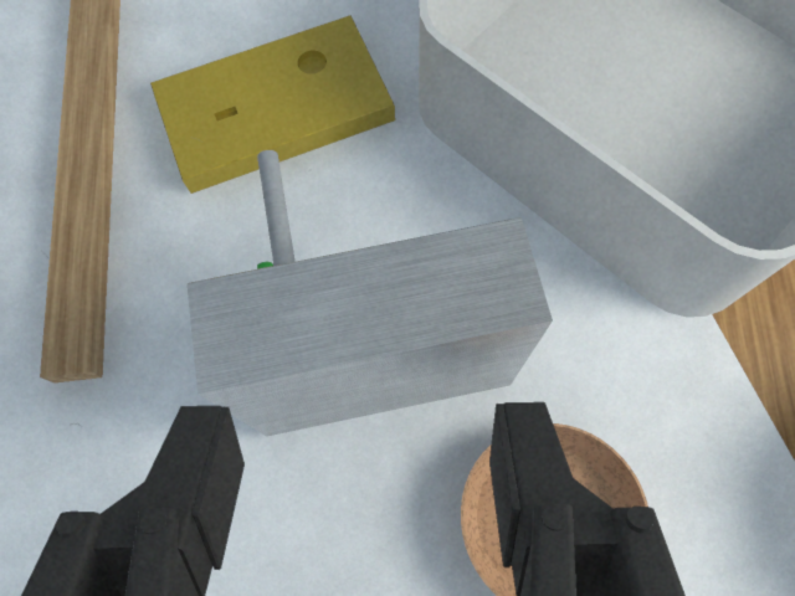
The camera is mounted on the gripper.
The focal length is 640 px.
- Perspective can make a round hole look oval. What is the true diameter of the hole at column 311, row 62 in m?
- 0.014 m
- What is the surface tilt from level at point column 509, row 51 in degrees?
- 0 deg
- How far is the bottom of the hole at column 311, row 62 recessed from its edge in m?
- 0.004 m
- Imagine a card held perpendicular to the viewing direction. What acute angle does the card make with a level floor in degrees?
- 20 deg
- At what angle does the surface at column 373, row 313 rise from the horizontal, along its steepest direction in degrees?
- 0 deg
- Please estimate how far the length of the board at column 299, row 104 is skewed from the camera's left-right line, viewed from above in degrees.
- 22 deg
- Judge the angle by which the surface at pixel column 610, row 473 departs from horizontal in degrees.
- 59 deg
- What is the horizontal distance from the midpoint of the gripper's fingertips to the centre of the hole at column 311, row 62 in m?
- 0.195 m
